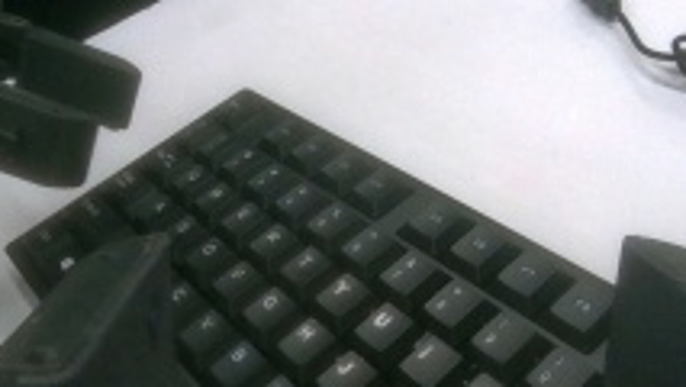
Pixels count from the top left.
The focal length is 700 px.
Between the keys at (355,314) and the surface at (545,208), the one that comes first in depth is the keys at (355,314).
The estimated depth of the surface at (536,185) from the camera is 0.27 m.
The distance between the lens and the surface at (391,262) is 0.22 m.
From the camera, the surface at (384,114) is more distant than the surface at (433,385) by 0.14 m.
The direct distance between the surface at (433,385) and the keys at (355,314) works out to 0.04 m.
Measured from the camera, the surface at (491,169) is 0.28 m away.
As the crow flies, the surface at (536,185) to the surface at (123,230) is 0.16 m.
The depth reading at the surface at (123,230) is 0.27 m.
